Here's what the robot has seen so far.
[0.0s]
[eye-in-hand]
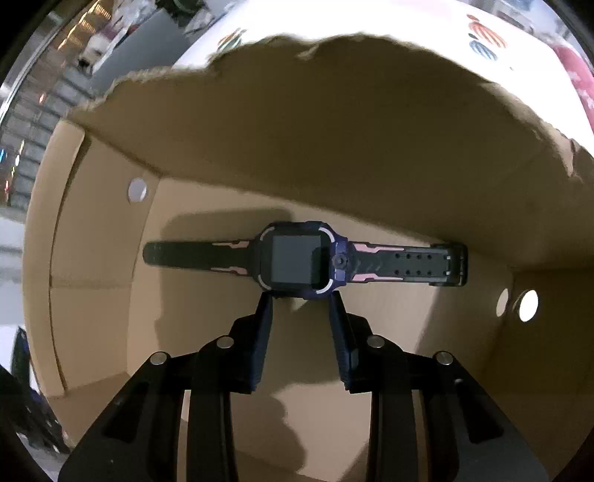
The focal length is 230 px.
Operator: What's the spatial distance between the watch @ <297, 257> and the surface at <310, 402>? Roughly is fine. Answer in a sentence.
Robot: The straight-line distance between the watch @ <297, 257> and the surface at <310, 402> is 10 centimeters.
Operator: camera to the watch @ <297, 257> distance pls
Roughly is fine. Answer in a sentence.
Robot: Along the camera's viewing axis, the watch @ <297, 257> is 10 centimeters out.
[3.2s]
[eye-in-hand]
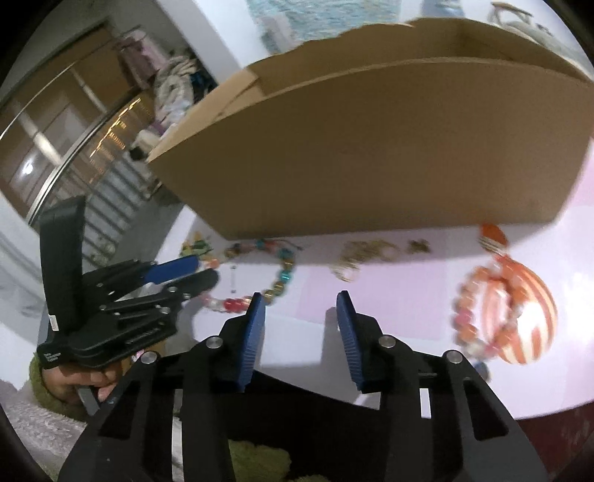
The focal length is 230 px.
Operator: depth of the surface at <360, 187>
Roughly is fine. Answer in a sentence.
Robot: The camera is separated from the surface at <360, 187> by 12 centimeters.
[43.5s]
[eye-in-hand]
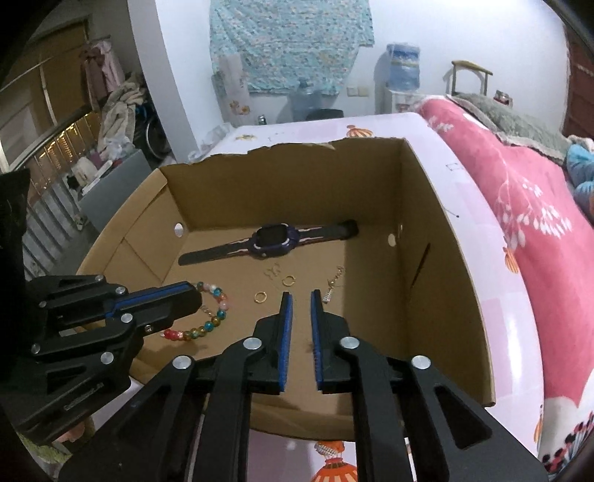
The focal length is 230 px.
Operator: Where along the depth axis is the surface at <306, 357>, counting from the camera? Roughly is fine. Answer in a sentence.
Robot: Looking through the camera, the surface at <306, 357> is about 18 centimeters away.
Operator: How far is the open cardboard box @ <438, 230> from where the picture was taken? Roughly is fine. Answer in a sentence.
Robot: The z-distance from the camera to the open cardboard box @ <438, 230> is 12 centimeters.
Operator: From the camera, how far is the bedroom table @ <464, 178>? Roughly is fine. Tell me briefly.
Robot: The bedroom table @ <464, 178> sits 29 centimeters from the camera.
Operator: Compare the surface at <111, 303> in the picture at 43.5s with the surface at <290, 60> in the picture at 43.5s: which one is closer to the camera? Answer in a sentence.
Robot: Comparing how far the surface at <111, 303> in the picture at 43.5s and the surface at <290, 60> in the picture at 43.5s are from the camera, the nearer is the surface at <111, 303> in the picture at 43.5s.
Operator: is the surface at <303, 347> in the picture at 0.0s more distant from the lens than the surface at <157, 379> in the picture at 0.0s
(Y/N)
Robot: Y
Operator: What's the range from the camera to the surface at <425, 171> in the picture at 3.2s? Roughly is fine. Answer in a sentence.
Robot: Looking through the camera, the surface at <425, 171> in the picture at 3.2s is about 10 centimeters away.
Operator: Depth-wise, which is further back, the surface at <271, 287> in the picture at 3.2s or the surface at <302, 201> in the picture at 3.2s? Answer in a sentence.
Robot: Between the surface at <302, 201> in the picture at 3.2s and the surface at <271, 287> in the picture at 3.2s, the one that lies farther from the camera is the surface at <271, 287> in the picture at 3.2s.
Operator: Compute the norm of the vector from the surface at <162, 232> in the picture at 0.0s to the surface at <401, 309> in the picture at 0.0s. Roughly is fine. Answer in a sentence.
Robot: The real-world distance between the surface at <162, 232> in the picture at 0.0s and the surface at <401, 309> in the picture at 0.0s is approximately 16 centimeters.
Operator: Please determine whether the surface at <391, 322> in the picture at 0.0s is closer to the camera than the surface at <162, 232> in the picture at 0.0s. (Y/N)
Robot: Y
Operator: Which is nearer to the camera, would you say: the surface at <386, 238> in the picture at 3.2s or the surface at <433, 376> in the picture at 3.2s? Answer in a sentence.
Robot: Of the surface at <433, 376> in the picture at 3.2s and the surface at <386, 238> in the picture at 3.2s, the one nearer the lens is the surface at <433, 376> in the picture at 3.2s.
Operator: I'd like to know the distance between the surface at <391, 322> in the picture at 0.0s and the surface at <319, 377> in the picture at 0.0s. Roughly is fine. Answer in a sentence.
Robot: The straight-line distance between the surface at <391, 322> in the picture at 0.0s and the surface at <319, 377> in the picture at 0.0s is 5 centimeters.
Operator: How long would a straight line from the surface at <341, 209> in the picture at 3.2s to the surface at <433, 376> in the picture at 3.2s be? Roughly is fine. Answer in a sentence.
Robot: The surface at <341, 209> in the picture at 3.2s and the surface at <433, 376> in the picture at 3.2s are 11 centimeters apart.
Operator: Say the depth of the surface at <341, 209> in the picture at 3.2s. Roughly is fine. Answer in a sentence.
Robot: The surface at <341, 209> in the picture at 3.2s is at a depth of 15 centimeters.
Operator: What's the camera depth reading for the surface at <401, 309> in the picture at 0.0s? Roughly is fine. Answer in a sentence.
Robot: Relative to the camera, the surface at <401, 309> in the picture at 0.0s sits at a depth of 12 centimeters.
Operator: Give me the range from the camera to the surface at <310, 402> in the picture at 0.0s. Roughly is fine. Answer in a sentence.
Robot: The surface at <310, 402> in the picture at 0.0s is at a depth of 12 centimeters.
